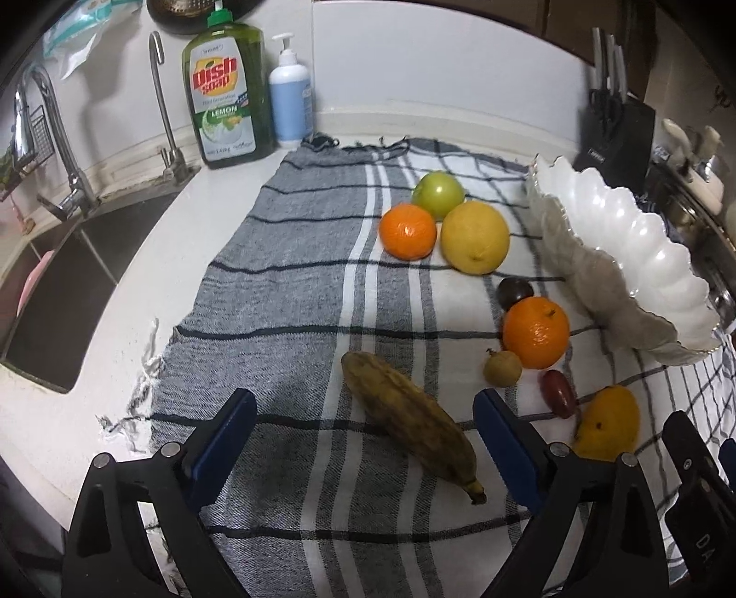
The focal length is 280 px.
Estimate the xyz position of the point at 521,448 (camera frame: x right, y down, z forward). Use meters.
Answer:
(0.046, 0.040, 0.067)

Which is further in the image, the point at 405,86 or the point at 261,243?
the point at 405,86

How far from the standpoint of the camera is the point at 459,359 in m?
0.170

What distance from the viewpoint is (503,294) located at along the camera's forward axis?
0.188 metres

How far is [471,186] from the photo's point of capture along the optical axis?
1.004 ft

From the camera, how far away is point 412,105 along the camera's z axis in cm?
37.3

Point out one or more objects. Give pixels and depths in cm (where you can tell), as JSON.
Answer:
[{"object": "green apple", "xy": [437, 192], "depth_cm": 22.3}, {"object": "checked cloth", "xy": [295, 295], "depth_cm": 19.7}, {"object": "lemon", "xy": [476, 238], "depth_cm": 18.1}, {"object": "mango", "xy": [607, 423]}, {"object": "brown banana", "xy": [410, 414], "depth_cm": 12.2}, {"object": "pump bottle", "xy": [290, 99], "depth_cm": 30.1}]

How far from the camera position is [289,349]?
0.557ft

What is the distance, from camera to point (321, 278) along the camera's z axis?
207mm

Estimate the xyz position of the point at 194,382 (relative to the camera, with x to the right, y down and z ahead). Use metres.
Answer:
(-0.108, 0.044, 0.154)

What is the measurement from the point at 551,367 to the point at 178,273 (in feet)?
1.015

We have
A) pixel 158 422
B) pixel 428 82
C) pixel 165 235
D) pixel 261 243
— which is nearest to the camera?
pixel 158 422

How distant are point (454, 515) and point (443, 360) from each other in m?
0.094

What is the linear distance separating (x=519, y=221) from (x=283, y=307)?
25.8 centimetres

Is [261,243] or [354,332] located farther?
[261,243]

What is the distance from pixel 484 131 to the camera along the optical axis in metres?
0.389

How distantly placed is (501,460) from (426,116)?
481 mm

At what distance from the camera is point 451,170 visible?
0.330m
